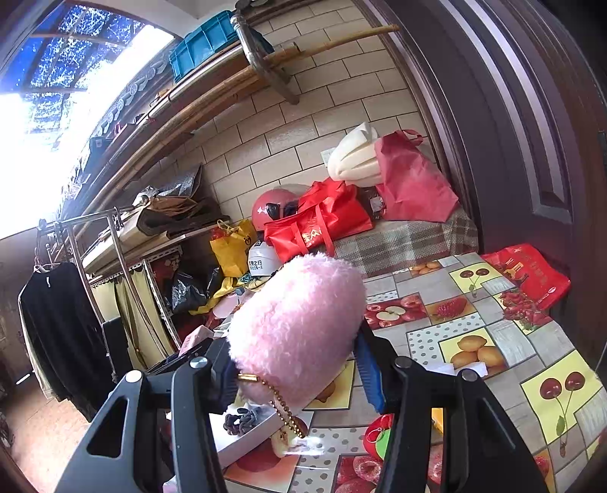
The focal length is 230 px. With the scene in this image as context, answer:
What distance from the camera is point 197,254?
4.413ft

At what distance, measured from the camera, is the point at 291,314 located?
9.0cm

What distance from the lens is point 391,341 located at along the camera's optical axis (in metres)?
0.40

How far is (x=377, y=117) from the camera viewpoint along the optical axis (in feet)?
3.09

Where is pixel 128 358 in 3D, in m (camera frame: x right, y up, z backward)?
(-0.188, -0.111, -0.186)

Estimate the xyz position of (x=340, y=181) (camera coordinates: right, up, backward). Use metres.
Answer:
(0.145, 0.275, -0.817)

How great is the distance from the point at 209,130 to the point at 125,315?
1.32 metres

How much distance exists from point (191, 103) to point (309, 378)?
1048 millimetres

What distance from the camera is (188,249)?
1342 millimetres

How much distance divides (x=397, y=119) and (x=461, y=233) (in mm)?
644

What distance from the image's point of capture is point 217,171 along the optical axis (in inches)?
49.00

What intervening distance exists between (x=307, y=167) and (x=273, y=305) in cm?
111.9

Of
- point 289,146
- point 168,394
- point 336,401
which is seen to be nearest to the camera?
point 168,394

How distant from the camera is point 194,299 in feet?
3.58

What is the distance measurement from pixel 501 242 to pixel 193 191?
145.6cm

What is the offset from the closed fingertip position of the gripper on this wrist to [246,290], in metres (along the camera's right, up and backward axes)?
(-0.251, -0.117, -0.913)

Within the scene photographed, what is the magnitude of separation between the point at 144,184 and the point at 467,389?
6.419 feet

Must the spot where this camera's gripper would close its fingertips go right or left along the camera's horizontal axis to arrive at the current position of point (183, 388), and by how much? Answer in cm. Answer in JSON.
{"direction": "left", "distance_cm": 3.9}

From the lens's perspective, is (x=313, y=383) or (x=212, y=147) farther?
(x=212, y=147)

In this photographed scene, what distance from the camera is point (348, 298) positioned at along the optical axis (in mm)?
98

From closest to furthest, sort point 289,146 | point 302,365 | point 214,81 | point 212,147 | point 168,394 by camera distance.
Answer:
point 168,394
point 302,365
point 214,81
point 289,146
point 212,147

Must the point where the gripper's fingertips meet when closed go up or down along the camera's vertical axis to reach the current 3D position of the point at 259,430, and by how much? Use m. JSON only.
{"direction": "down", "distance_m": 0.206}

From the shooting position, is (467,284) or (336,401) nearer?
(336,401)

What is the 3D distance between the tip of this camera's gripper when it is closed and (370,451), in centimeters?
20.1

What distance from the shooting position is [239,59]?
2.048ft

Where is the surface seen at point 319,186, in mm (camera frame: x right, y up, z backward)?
(72, 271, -877)

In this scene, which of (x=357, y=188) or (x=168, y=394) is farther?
(x=357, y=188)
